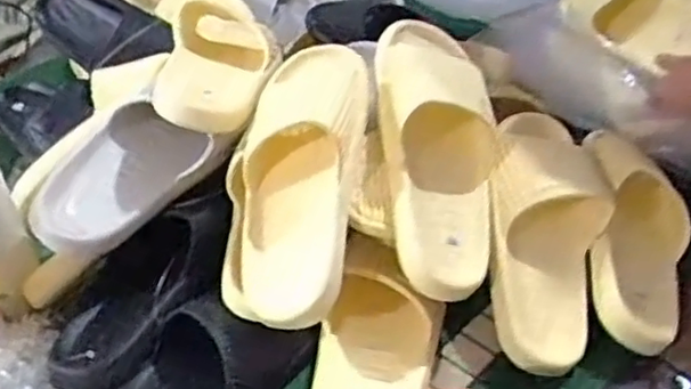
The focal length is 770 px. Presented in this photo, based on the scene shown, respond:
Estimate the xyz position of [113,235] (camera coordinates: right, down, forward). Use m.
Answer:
(-0.203, 0.036, 0.669)

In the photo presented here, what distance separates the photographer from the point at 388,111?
0.668 m

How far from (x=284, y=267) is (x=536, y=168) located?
236 mm

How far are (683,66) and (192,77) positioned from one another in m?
0.573

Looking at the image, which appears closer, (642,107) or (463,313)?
(463,313)

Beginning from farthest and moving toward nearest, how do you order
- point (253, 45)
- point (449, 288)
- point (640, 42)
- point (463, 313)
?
point (640, 42)
point (253, 45)
point (463, 313)
point (449, 288)

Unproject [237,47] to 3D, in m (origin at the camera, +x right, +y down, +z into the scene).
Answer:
(-0.117, -0.160, 0.836)

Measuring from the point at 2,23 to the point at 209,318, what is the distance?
2.017 meters

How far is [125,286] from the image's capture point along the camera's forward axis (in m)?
0.712

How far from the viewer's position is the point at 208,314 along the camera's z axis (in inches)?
25.20

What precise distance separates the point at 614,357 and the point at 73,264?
1.538 feet

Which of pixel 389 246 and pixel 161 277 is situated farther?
pixel 161 277

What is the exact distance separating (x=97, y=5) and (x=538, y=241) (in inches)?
23.80

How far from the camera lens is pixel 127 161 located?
707mm

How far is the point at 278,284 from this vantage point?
0.615 m

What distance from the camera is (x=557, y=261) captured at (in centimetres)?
66.2

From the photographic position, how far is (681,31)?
3.092 ft

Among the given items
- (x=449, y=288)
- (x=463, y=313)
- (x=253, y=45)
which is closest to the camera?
(x=449, y=288)

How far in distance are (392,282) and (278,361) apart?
0.117 m

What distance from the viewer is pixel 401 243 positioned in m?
0.628

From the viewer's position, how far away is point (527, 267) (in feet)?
2.159

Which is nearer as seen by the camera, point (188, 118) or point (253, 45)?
point (188, 118)

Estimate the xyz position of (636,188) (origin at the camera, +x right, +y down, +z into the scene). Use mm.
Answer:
(256, -5, 683)
